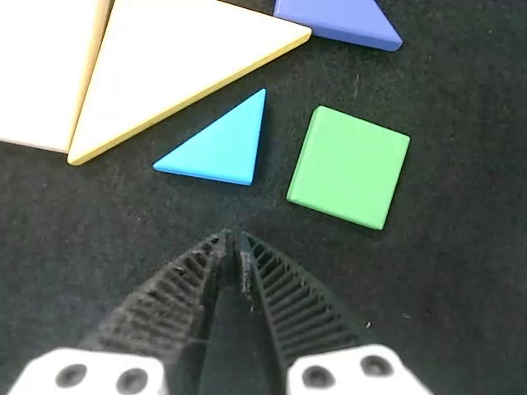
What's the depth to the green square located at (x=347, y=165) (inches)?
approx. 5.1 inches
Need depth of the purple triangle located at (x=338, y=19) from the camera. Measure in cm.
approx. 13.6 centimetres
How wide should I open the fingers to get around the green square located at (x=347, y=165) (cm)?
approx. 3.5 centimetres
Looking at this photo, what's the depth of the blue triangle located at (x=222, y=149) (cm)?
approx. 12.8 centimetres
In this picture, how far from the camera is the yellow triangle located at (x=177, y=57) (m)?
approx. 0.132 metres
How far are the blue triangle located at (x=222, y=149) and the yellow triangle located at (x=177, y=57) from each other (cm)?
approx. 3.7 centimetres
